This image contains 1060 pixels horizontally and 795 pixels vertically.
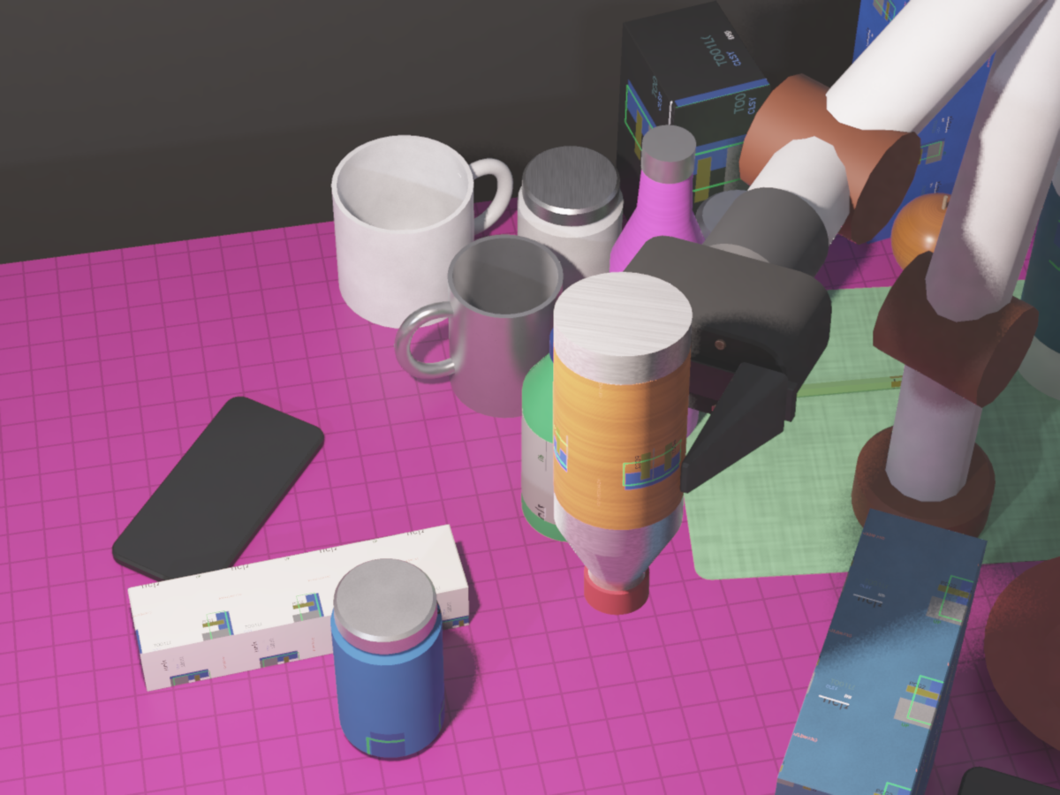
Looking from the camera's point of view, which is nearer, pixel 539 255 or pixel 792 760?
pixel 792 760

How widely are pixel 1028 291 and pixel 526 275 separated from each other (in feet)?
1.028

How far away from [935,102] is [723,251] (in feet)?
0.506

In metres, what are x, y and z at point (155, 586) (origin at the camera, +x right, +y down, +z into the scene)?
(-0.215, 0.108, 1.404)

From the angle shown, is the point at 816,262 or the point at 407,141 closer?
the point at 816,262

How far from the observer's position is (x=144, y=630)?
4.540ft

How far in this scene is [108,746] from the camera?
1.378 metres

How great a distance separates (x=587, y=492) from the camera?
105.2 cm

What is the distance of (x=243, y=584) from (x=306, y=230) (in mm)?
327

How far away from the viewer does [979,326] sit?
4.391 feet

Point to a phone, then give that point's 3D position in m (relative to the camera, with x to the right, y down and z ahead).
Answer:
(219, 492), at (-0.188, 0.058, 1.489)

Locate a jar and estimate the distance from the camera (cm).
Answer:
[388, 657], 130.0 cm

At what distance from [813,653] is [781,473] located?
0.135m

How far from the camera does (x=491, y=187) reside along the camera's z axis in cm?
207.5

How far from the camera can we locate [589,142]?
2.057 meters

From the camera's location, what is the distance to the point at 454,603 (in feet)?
4.643

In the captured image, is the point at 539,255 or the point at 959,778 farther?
the point at 539,255

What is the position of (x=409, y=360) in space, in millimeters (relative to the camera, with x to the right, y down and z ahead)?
(-74, -23, 1515)

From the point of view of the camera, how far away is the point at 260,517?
4.844 ft
